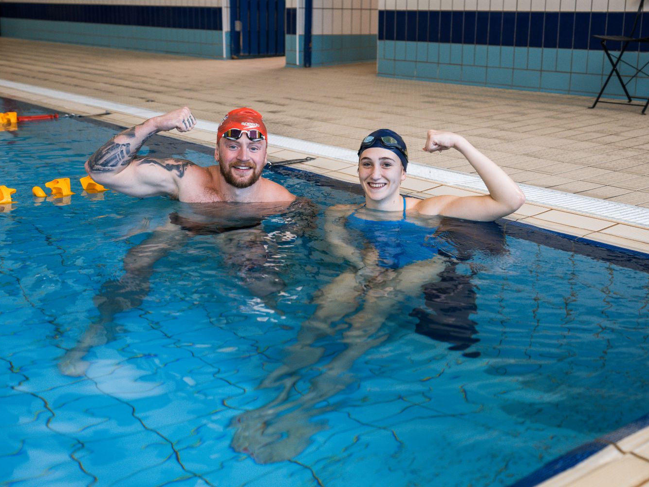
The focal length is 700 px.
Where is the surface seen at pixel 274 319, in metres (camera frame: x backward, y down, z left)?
(-2.81, 0.30, 0.20)

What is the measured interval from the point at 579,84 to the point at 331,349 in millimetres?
7693

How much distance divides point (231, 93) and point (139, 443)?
26.9 ft

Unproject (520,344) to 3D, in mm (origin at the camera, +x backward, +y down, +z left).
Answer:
(-2603, 373, -724)

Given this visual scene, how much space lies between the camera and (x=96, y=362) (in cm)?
248

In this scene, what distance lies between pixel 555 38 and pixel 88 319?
8.00 m

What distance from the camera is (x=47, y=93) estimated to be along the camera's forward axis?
9465 millimetres

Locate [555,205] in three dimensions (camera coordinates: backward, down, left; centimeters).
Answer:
(-412, -22, -135)

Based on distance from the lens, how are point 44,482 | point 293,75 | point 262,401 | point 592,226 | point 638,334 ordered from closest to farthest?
point 44,482 → point 262,401 → point 638,334 → point 592,226 → point 293,75

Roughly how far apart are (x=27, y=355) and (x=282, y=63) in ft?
42.6

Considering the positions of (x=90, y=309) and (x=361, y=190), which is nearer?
(x=90, y=309)

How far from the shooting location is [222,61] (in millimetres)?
15043

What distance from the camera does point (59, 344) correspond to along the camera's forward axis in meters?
2.61

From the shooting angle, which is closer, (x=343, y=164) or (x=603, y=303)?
(x=603, y=303)

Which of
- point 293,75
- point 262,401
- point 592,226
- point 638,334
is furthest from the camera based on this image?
point 293,75

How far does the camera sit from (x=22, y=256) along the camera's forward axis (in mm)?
3511

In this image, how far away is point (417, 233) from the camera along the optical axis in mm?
3626

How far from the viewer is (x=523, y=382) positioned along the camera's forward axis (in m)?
2.33

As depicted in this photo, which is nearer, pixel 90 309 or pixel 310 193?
pixel 90 309

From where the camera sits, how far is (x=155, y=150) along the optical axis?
6092 millimetres

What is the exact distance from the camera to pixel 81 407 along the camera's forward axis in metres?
2.20

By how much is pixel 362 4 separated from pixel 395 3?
3303mm

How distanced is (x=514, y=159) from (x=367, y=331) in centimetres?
324
